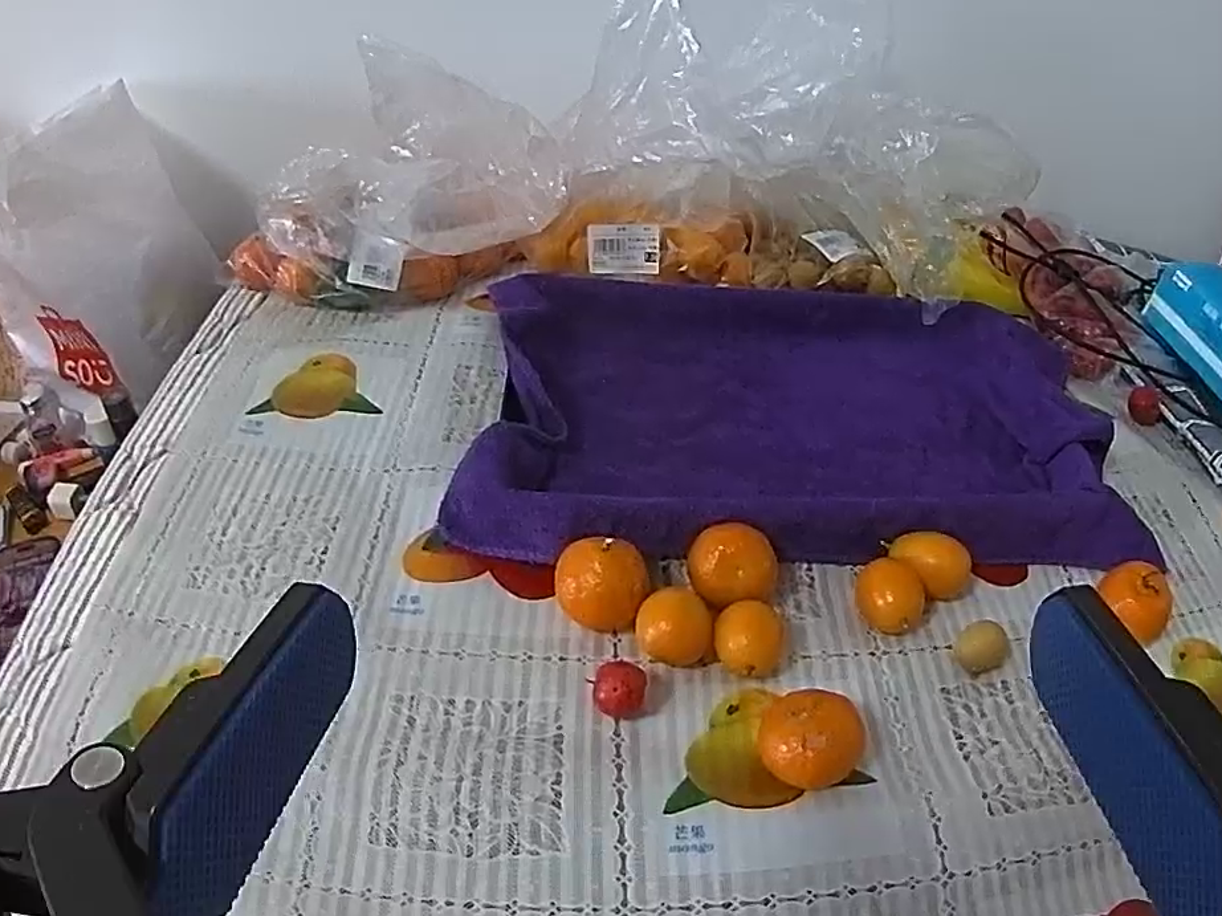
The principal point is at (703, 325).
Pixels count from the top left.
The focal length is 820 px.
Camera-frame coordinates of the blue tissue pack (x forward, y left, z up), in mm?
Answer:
[529, -387, 32]
